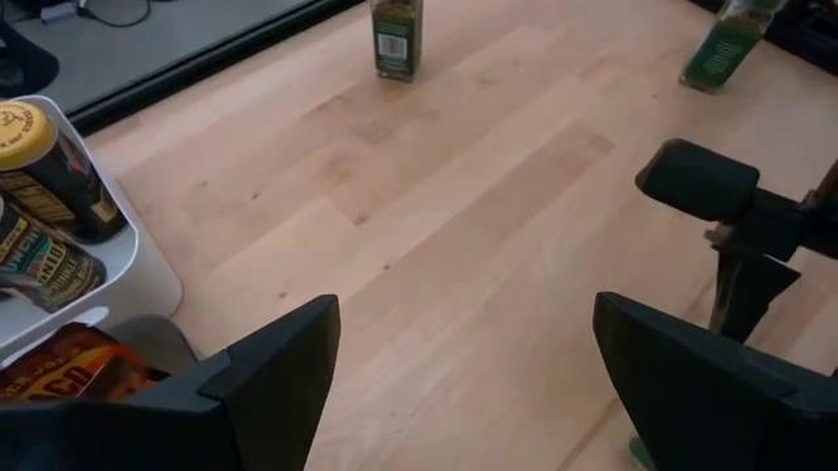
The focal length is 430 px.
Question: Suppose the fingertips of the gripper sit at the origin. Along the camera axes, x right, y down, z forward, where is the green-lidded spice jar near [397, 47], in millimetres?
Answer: [-35, -213, 316]

